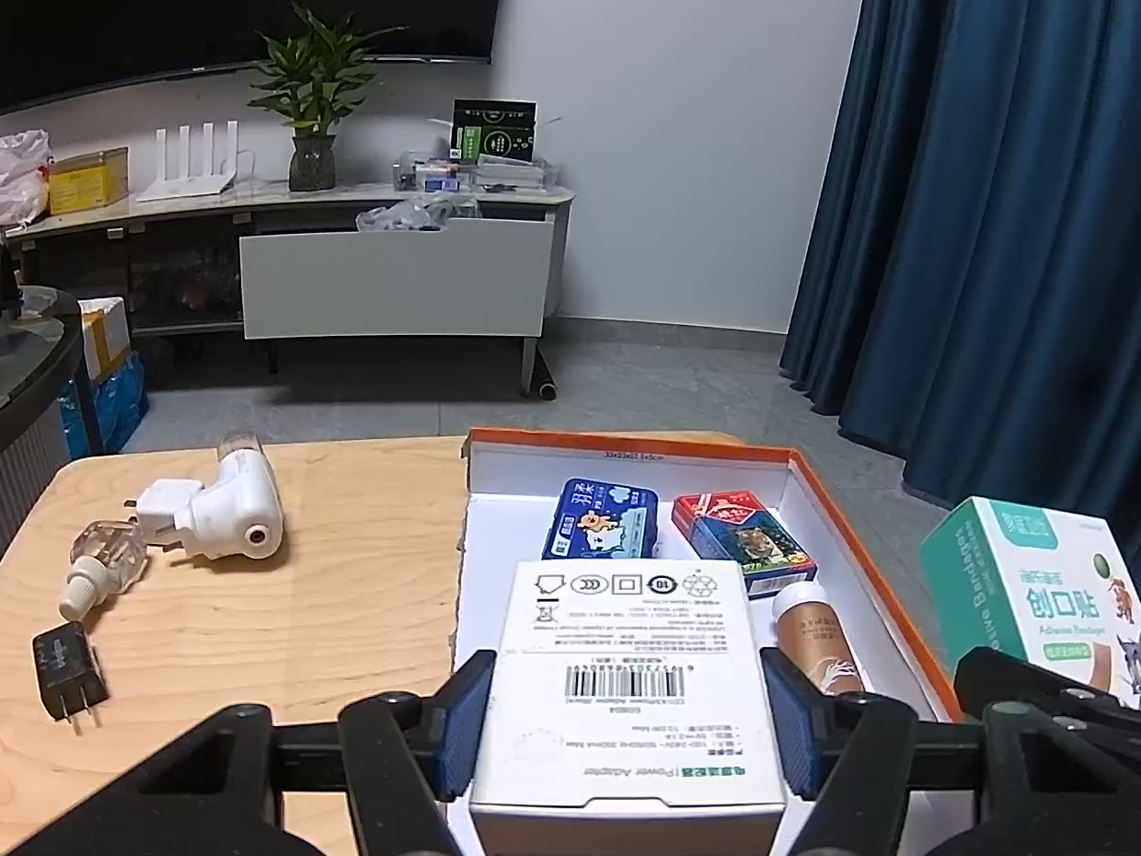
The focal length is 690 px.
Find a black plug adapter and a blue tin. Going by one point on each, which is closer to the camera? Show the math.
Black plug adapter: pixel (66, 672), depth ~ 23.7 cm
Blue tin: pixel (609, 520), depth ~ 39.3 cm
Depths: 23.7 < 39.3
Answer: black plug adapter
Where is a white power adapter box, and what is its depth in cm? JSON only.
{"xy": [632, 663], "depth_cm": 14.2}
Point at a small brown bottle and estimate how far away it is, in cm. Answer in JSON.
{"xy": [816, 635], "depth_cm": 34.2}
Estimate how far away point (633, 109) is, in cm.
149.2
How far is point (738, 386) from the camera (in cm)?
176.2
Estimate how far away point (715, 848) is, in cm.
11.5
